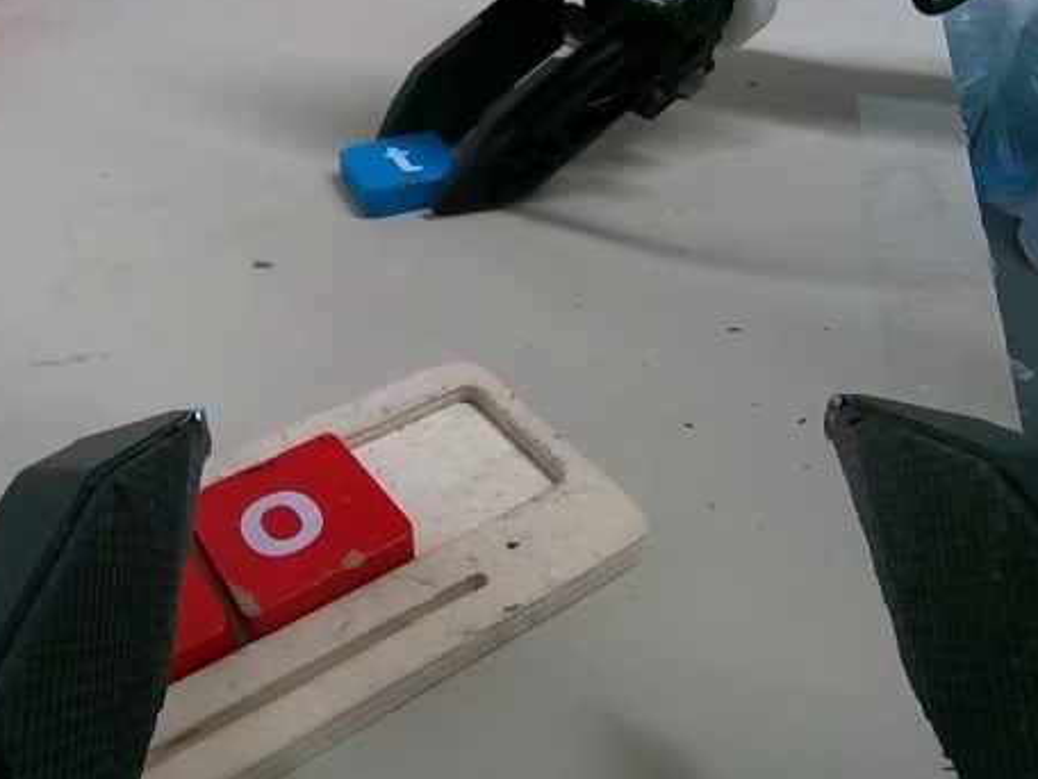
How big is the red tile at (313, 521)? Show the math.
Real span ≈ 3.2 cm
Endpoints: (218, 571), (380, 487)
Span in pixels = sqrt((380 - 218)^2 + (571 - 487)^2) = 182 px
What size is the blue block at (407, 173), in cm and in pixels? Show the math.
Real span ≈ 3.2 cm
Endpoints: (346, 186), (453, 164)
Span in pixels = sqrt((453 - 346)^2 + (186 - 164)^2) = 109 px
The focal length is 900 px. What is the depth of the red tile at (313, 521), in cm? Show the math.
Distance = focal length * real span / span in pixels = 900 * 3.2 / 182 = 15.8 cm
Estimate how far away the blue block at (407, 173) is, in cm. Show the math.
Distance = focal length * real span / span in pixels = 900 * 3.2 / 109 = 26.4 cm
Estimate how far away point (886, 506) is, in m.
0.09
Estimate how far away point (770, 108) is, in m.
0.32
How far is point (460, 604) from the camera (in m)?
0.15
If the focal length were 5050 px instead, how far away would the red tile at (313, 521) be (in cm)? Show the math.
Distance = focal length * real span / span in pixels = 5050 * 3.2 / 182 = 88.8 cm
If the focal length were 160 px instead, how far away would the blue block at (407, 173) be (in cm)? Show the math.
Distance = focal length * real span / span in pixels = 160 * 3.2 / 109 = 4.7 cm
